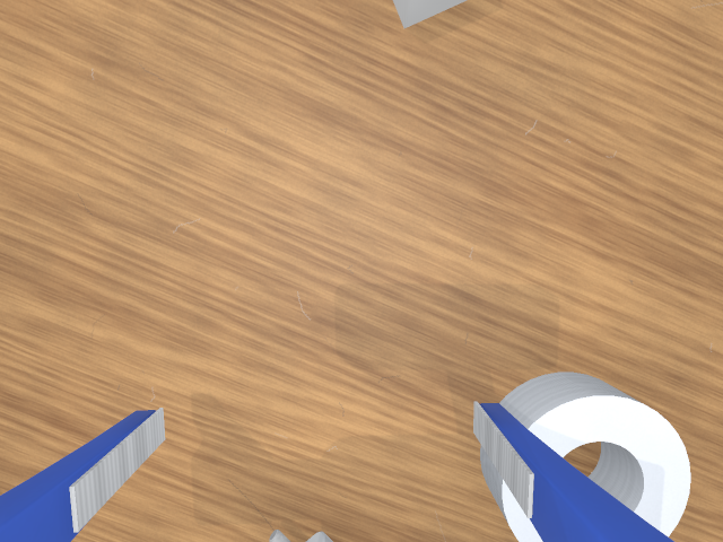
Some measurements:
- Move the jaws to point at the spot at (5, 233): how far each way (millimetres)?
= left 114, up 58
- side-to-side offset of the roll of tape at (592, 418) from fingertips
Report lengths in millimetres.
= right 88
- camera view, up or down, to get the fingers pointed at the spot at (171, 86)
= up
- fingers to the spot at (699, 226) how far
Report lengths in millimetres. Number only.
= 153
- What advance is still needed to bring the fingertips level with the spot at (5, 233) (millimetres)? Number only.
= 23
